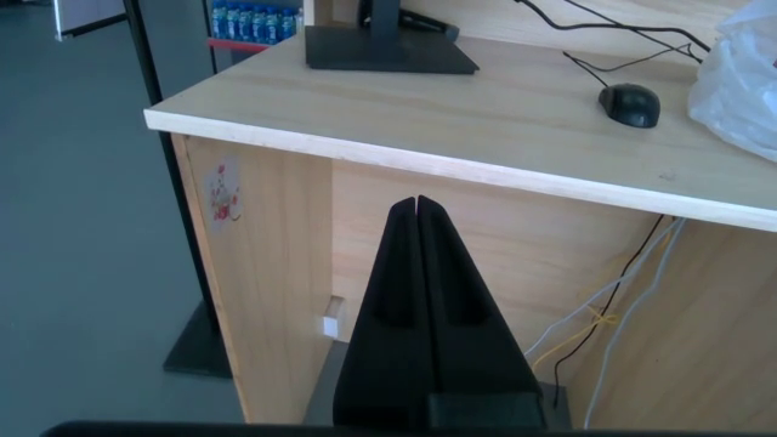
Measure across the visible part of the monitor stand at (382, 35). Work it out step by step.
Actual span ≈ 21.9 cm
Endpoints: (305, 33), (445, 37)
Span in pixels = √((445 − 305)² + (37 − 33)²) = 140 px
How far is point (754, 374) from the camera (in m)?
0.59
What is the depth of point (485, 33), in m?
0.69
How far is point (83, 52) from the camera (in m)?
2.45
